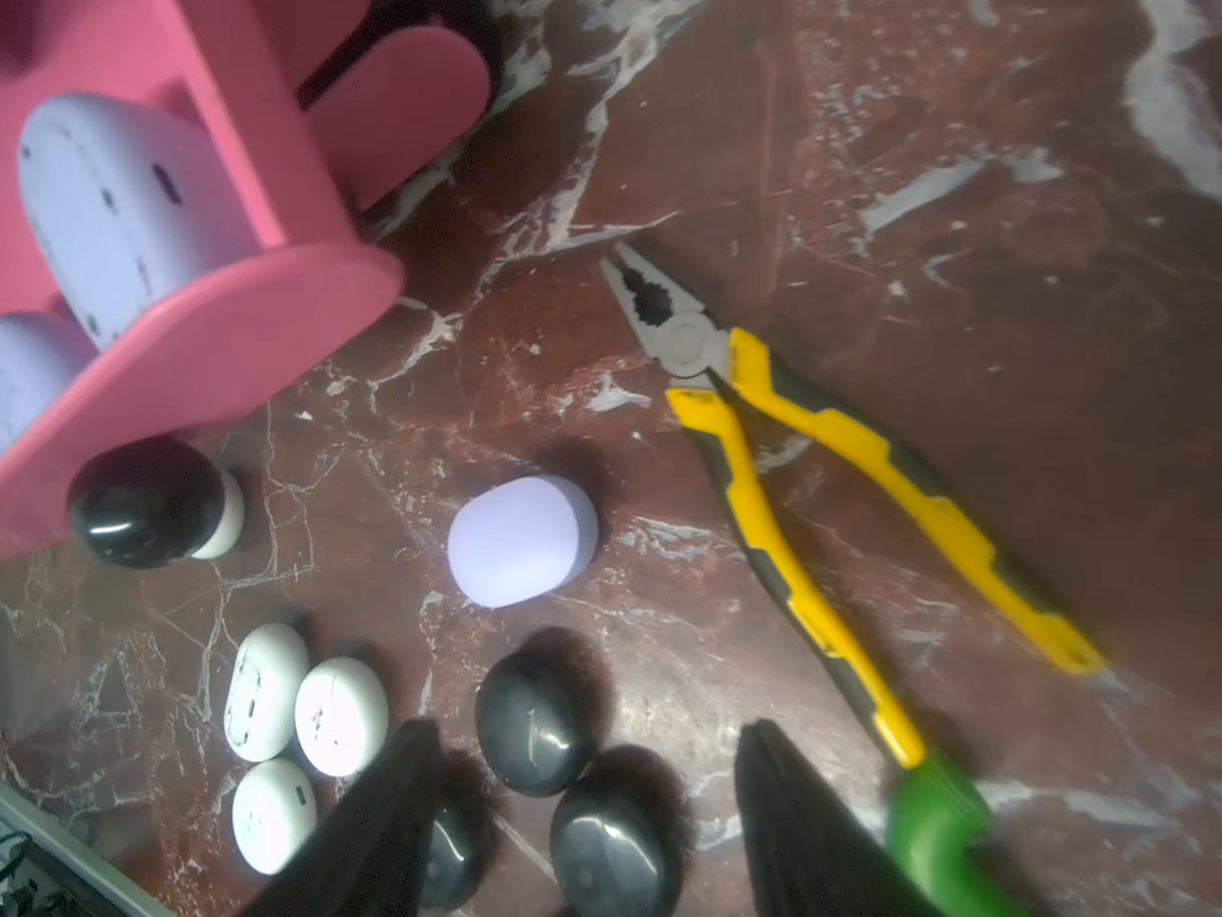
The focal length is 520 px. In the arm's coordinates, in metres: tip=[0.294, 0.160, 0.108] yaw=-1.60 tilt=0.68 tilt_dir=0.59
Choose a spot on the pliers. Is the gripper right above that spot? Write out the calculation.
Pliers: at (721, 364)
Spot straight below the gripper: (704, 623)
Offset right in the image ≈ 0.012 m
Offset up in the image ≈ 0.082 m
Image right, in the arm's axes = (cos(yaw), sin(yaw)) = (cos(-1.60), sin(-1.60)) = (-0.029, -1.000)
Image up, in the arm's axes = (-sin(yaw), cos(yaw)) = (1.000, -0.029)
Move = offset right × image right + offset up × image up = 0.012 × (-0.029, -1.000) + 0.082 × (1.000, -0.029) = (0.082, -0.014) m
Goal = tip + move = (0.294, 0.160) + (0.082, -0.014) = (0.376, 0.146) m
Distance to move = √(0.082² + (-0.014)²) = 0.083 m
Lined up (within 0.02 m)? 0.083 ≥ 0.02, so no
